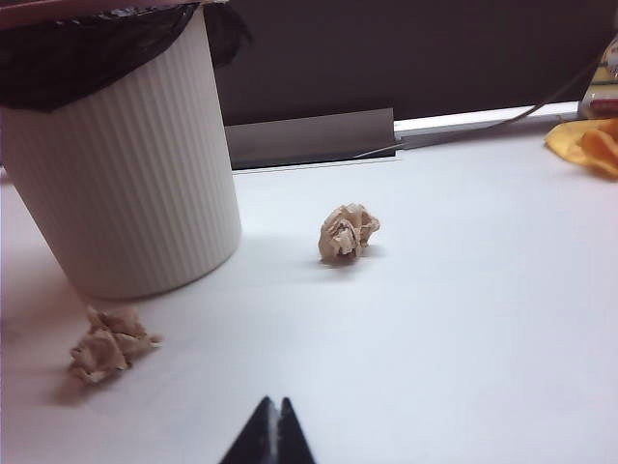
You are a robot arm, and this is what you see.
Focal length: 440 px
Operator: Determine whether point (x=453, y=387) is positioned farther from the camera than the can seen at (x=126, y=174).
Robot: No
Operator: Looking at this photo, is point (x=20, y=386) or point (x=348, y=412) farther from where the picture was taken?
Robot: Point (x=20, y=386)
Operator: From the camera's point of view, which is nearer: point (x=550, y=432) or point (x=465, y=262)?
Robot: Point (x=550, y=432)
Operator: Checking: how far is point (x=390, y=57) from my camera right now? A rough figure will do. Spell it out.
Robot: Seventy-five centimetres
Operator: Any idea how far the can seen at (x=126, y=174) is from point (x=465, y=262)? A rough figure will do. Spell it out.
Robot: Thirty-one centimetres
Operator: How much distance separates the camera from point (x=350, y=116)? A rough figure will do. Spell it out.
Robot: Seventy-seven centimetres
